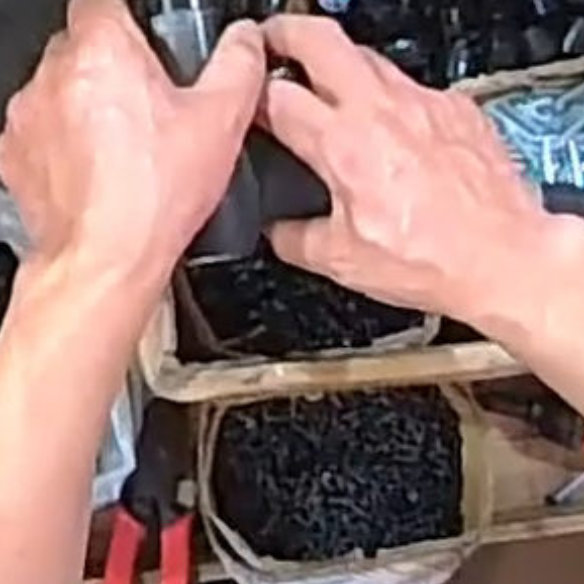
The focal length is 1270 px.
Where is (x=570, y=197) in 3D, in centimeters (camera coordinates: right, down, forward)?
(13.7, -4.6, 63.4)

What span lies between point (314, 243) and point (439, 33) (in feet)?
0.835

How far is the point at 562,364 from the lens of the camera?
0.535m

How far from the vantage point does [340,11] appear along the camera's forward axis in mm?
813

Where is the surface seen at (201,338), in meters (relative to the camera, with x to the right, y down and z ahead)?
(-0.051, 0.026, 0.713)

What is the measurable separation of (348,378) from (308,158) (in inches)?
4.95

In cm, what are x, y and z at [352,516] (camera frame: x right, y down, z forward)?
(3.8, 14.1, 79.3)

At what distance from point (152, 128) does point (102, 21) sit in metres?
0.062

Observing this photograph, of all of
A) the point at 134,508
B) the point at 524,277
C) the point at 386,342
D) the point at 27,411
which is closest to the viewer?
the point at 27,411

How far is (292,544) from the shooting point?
783 millimetres

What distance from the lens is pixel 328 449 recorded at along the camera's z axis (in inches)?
31.45

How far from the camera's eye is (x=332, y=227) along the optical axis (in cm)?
59.6

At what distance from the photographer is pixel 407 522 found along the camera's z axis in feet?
2.619

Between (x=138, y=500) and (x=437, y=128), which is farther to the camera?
(x=138, y=500)

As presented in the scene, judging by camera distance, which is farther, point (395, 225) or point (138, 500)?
point (138, 500)

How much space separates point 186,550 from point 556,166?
329mm

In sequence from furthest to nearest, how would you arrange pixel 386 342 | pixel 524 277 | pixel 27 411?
pixel 386 342 → pixel 524 277 → pixel 27 411

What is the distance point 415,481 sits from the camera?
0.803 metres

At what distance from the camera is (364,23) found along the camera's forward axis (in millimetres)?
811

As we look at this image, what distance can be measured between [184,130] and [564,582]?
1.163 meters

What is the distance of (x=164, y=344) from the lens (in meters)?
0.628

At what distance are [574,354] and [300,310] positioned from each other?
24.3 centimetres

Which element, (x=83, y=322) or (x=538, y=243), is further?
(x=538, y=243)
